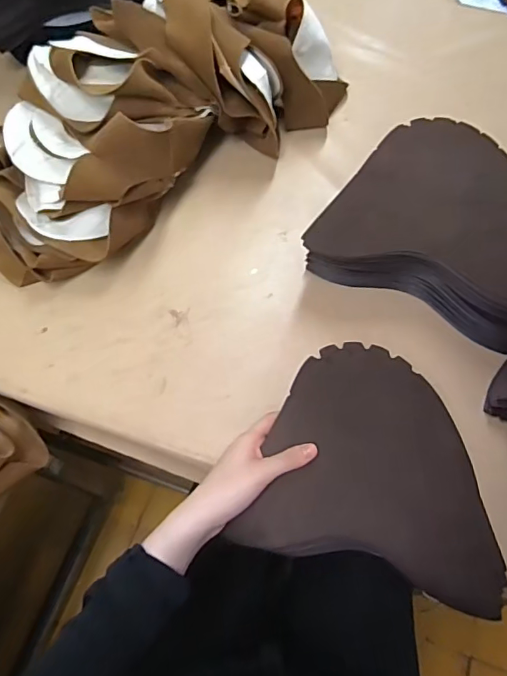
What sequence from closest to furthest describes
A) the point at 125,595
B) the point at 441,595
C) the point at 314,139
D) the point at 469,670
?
1. the point at 125,595
2. the point at 441,595
3. the point at 314,139
4. the point at 469,670

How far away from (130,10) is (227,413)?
1.590 ft

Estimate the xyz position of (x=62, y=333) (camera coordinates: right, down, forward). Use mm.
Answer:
(-223, -5, 578)

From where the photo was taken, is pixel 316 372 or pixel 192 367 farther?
pixel 192 367

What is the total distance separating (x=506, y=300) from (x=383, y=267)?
133mm

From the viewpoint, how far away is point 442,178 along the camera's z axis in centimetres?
52.1

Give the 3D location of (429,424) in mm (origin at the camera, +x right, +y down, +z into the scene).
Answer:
(176, 86, 501)

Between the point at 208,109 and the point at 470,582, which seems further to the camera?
the point at 208,109

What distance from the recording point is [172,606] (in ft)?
1.42

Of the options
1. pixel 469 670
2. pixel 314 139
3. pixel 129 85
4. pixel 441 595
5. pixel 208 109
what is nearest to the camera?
pixel 441 595

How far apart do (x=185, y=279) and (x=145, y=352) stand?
10.6 centimetres

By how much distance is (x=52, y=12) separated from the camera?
2.274ft

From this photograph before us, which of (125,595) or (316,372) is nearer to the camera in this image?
(125,595)

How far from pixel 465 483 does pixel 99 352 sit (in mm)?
410

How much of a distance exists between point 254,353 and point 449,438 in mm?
222

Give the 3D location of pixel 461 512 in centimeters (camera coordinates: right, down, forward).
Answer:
(19.4, 16.3, 47.3)

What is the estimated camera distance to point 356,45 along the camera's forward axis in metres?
0.83

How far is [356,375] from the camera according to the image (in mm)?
514

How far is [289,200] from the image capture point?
2.231ft

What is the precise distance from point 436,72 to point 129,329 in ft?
2.22

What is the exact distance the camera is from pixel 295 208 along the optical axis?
2.211 feet

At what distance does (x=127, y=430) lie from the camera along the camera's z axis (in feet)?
1.75

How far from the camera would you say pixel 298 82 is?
66.5 centimetres
